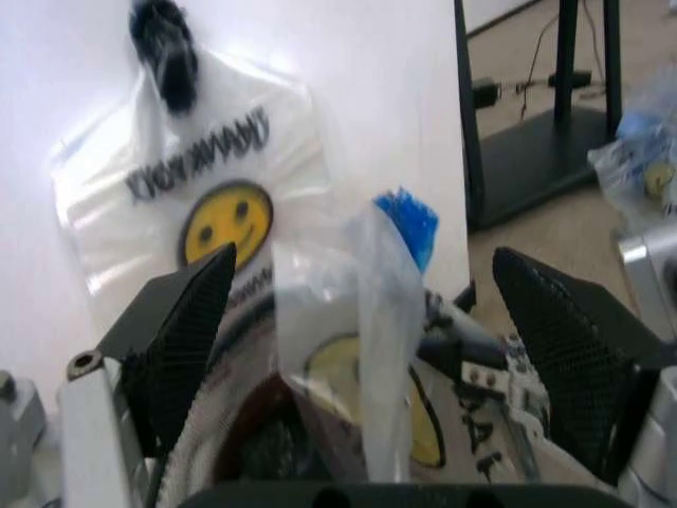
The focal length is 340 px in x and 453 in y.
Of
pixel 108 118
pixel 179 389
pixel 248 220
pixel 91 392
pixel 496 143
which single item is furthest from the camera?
pixel 496 143

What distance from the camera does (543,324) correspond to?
100 millimetres

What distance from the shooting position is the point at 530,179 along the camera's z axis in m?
1.099

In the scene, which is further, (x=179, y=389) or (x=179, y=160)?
(x=179, y=160)

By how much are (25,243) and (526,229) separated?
1.087 meters

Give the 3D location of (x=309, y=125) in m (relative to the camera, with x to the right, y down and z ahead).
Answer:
(-0.036, -0.137, 0.474)

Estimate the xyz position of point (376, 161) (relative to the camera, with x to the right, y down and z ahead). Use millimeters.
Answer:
(70, -125, 596)

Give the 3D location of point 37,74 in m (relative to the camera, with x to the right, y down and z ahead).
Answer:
(-0.296, -0.137, 0.339)

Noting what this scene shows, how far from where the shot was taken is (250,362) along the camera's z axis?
1.617 feet

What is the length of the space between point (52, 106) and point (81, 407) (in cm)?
39.7

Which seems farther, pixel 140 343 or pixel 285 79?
pixel 285 79

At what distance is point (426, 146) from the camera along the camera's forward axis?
659 millimetres

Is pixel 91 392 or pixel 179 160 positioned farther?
pixel 179 160

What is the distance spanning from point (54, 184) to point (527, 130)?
4.758 feet

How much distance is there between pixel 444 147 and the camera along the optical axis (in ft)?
2.255

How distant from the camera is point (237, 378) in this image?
1.592 feet

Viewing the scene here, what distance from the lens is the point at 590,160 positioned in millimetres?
1000

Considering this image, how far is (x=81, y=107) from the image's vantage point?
0.362 m

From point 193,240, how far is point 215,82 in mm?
147

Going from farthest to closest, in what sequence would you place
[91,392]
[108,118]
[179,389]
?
1. [108,118]
2. [179,389]
3. [91,392]

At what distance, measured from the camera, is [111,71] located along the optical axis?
1.214ft

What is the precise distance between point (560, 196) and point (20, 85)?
1.229m

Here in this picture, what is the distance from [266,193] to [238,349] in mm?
168
